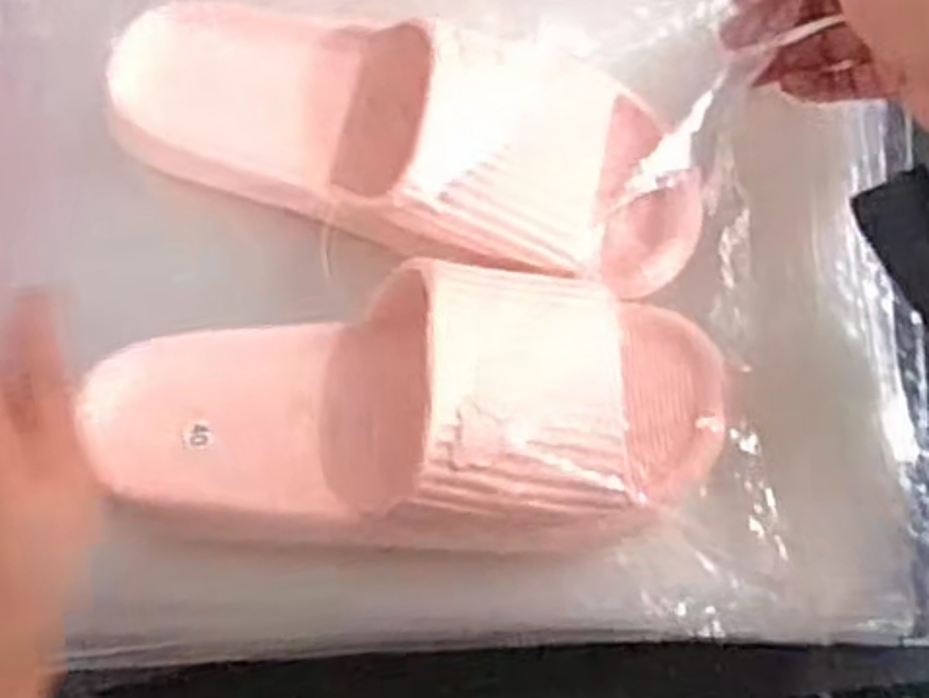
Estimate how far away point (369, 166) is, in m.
0.448
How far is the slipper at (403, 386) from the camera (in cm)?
43.6
